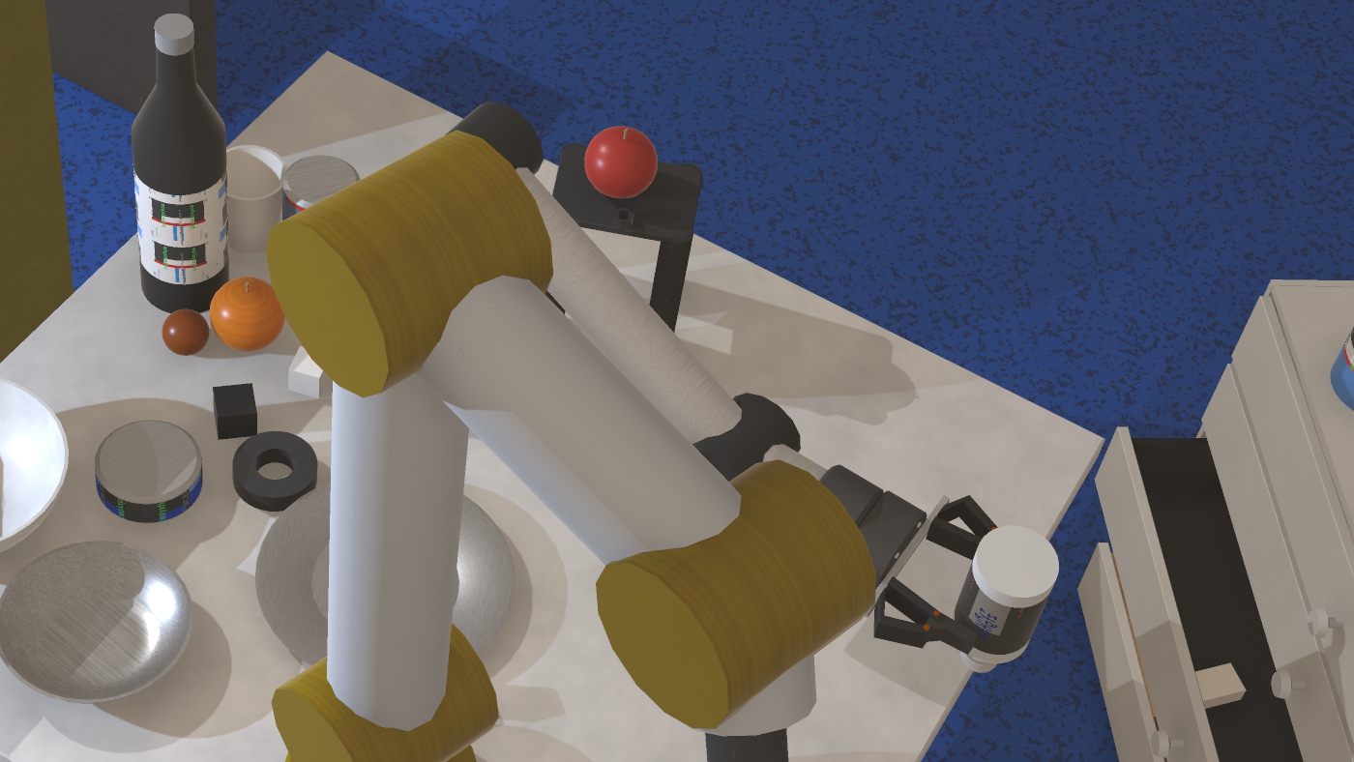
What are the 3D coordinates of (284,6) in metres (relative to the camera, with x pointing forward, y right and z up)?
(3.283, -0.539, 0.515)

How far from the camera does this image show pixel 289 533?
75.90 inches

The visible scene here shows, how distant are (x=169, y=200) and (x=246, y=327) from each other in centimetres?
12.7

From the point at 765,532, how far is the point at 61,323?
3.053 feet

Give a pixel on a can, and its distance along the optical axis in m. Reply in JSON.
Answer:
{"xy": [148, 471], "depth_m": 1.921}

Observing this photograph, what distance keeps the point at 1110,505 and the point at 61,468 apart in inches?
46.49

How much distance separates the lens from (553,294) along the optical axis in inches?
72.83

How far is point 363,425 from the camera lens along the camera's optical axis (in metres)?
1.402

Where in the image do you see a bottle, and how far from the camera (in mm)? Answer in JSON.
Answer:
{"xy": [1005, 594], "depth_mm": 1741}

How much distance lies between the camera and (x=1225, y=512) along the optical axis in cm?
263.1

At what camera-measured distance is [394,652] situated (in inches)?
62.04

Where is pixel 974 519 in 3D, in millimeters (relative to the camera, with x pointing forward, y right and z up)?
(1857, 231, -108)

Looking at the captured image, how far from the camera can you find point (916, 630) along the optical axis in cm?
178.7

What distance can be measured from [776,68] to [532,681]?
1.616 meters

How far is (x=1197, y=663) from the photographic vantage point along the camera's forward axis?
8.187ft

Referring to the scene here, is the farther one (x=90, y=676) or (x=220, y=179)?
(x=220, y=179)

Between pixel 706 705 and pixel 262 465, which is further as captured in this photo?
pixel 262 465

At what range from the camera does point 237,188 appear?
2.128m

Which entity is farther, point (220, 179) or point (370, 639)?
point (220, 179)
